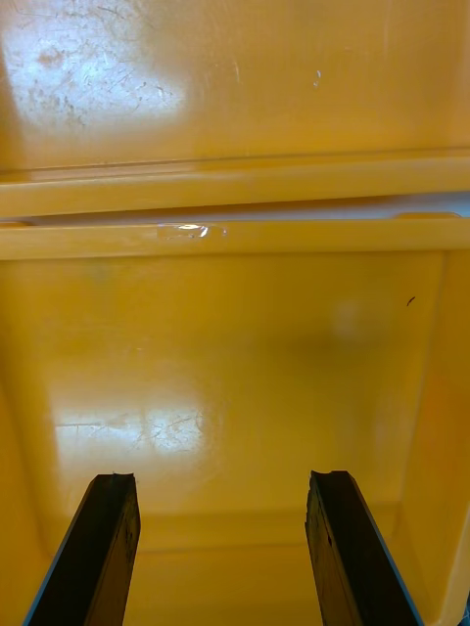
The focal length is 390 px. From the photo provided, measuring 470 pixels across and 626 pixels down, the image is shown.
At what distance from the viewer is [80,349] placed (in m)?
0.257

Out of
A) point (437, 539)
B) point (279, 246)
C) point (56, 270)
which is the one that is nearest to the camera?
point (279, 246)

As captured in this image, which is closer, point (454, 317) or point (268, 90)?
point (268, 90)

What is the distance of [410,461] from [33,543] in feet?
1.005

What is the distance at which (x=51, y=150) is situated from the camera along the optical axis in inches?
8.49

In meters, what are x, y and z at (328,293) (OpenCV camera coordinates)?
(0.067, -0.006, 0.252)

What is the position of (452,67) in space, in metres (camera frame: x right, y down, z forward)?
(0.125, -0.130, 0.209)

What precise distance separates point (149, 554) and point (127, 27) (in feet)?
1.232

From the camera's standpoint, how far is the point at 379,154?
22.3 cm

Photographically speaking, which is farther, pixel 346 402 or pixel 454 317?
pixel 346 402

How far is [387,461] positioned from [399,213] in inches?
7.61

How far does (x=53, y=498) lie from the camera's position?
0.983ft

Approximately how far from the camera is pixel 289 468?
0.299m

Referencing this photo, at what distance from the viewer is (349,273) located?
0.248 metres

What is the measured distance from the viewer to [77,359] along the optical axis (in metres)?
0.260

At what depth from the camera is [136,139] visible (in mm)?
215

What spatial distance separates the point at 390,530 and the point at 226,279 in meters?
0.265

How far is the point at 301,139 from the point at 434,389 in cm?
19.3

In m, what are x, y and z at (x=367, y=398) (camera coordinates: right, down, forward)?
(0.104, 0.070, 0.280)

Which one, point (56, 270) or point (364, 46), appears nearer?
point (364, 46)

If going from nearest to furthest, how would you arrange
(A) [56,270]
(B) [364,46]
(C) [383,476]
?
1. (B) [364,46]
2. (A) [56,270]
3. (C) [383,476]

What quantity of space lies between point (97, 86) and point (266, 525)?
1.110ft

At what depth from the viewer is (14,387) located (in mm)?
265
